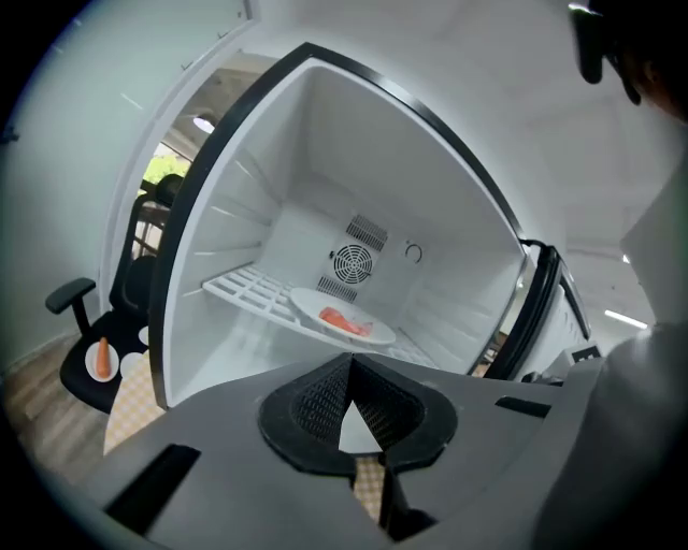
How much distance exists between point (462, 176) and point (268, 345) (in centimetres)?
43.6

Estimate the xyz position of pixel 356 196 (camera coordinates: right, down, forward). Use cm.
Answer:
(1.8, -15.7, 30.9)

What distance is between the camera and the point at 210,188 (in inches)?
3.45

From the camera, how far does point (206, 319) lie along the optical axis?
0.163 meters

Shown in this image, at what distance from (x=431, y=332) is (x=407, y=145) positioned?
306 mm

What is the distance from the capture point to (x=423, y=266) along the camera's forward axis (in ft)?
1.227

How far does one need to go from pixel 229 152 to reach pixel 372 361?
0.571 feet

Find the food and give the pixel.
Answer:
[344,323]

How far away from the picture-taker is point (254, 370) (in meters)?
0.248

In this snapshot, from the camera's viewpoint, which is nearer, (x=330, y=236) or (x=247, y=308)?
(x=247, y=308)

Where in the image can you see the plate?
(311, 309)

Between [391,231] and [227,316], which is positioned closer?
[227,316]

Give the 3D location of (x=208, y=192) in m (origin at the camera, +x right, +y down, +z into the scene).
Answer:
(-0.099, -0.058, 0.088)

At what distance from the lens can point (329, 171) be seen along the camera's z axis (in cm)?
26.5

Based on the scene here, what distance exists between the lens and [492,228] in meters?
0.179

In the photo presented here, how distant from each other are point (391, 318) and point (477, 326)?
201mm

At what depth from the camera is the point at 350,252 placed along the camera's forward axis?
1.055 ft

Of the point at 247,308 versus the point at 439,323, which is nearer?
the point at 247,308

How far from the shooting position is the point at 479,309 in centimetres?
21.9
